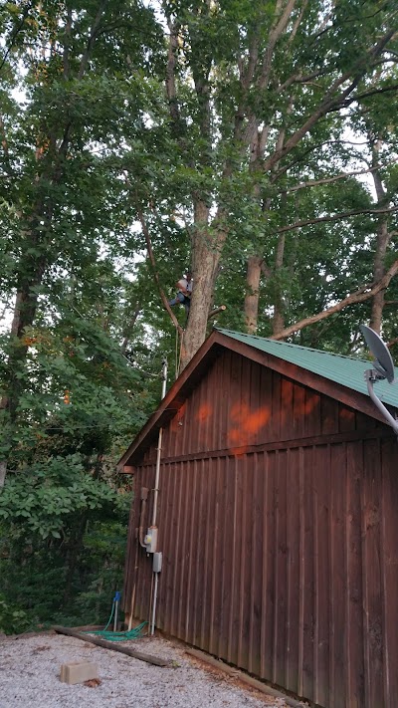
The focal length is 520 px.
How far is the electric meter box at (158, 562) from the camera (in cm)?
862.1
